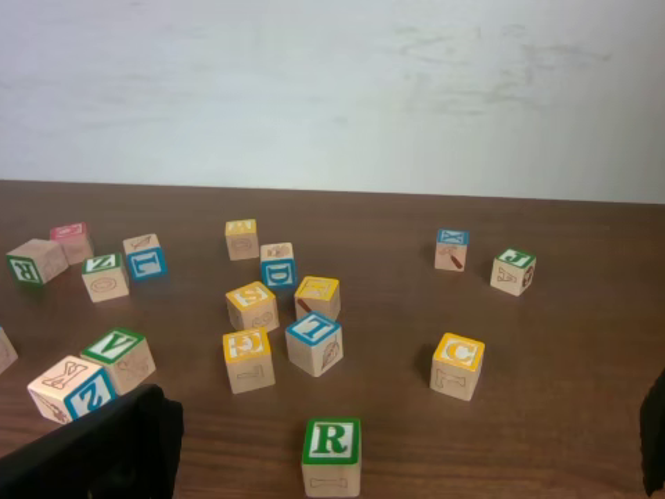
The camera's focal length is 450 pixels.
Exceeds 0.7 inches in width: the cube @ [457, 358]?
yes
